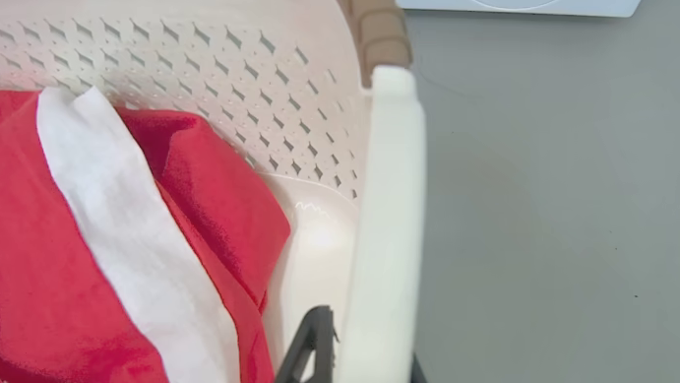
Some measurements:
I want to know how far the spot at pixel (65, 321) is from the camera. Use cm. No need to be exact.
17
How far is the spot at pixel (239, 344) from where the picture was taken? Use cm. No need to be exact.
18
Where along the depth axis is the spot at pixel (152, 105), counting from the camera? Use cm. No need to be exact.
19
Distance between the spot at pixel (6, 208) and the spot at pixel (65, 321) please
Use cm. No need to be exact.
5
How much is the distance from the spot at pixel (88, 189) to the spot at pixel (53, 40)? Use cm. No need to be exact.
5
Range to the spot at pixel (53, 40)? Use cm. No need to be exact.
17
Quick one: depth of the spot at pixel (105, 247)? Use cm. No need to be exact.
17
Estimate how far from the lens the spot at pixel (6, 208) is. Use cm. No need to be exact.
17
